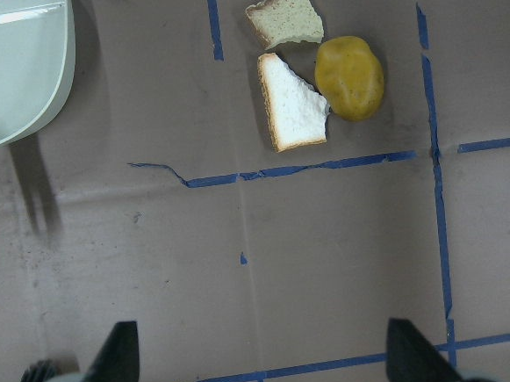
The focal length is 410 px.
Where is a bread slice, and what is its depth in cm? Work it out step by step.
Pixel: (296, 110)
Edges: (288, 66), (304, 144)
Apparent span = sqrt((304 - 288)**2 + (144 - 66)**2) = 80 px
Real span ~ 8.9 cm
Depth = focal length * real span / apparent span = 410 * 8.9 / 80 = 45.6 cm
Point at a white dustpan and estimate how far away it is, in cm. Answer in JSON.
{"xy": [11, 46], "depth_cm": 44.9}
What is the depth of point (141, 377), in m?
0.484
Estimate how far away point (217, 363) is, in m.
0.487
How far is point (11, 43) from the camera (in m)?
0.449
